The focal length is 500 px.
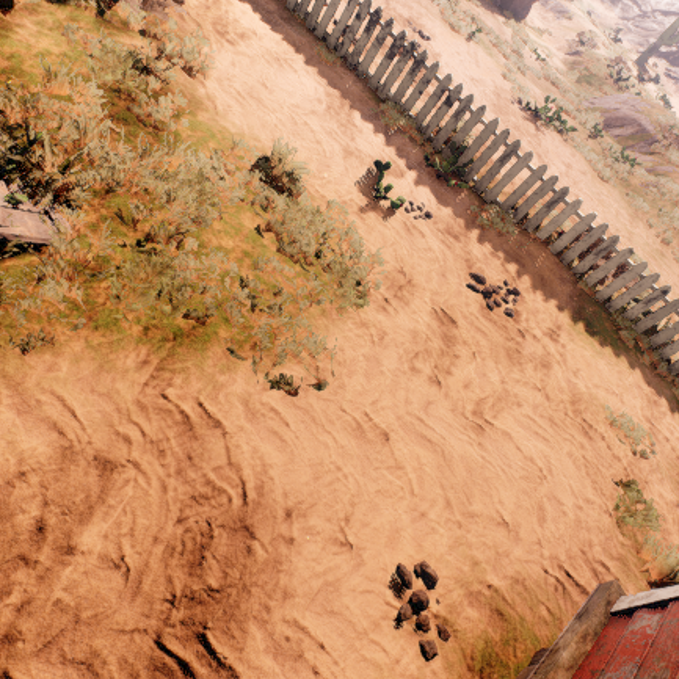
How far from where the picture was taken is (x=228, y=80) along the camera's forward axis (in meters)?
6.01

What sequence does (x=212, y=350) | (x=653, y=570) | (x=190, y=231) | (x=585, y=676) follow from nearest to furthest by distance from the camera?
(x=585, y=676), (x=212, y=350), (x=190, y=231), (x=653, y=570)

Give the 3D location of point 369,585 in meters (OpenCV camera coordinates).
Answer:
(0.21, 1.61, 3.39)

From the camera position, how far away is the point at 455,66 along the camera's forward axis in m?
10.7

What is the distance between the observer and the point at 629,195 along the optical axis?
12100 millimetres

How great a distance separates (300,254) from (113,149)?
6.03ft

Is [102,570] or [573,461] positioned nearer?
[102,570]

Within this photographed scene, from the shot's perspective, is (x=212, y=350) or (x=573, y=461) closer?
(x=212, y=350)

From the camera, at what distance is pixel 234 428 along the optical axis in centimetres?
353

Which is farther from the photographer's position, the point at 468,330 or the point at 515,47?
the point at 515,47

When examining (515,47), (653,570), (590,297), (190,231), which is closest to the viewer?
(190,231)

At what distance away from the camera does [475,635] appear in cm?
337

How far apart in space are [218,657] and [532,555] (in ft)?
8.13

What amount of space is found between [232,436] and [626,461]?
4.39 meters

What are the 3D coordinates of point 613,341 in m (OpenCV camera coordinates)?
(3.93, 0.01, 7.02)

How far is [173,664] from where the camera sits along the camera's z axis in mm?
2663

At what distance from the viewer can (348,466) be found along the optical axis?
3.86 meters

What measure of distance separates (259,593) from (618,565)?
129 inches

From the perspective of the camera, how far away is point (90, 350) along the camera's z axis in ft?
10.8

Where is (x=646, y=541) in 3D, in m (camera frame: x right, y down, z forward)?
(2.86, 1.87, 4.66)

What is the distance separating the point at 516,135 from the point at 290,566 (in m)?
9.91

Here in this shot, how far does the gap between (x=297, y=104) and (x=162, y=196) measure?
124 inches

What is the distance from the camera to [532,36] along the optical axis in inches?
832
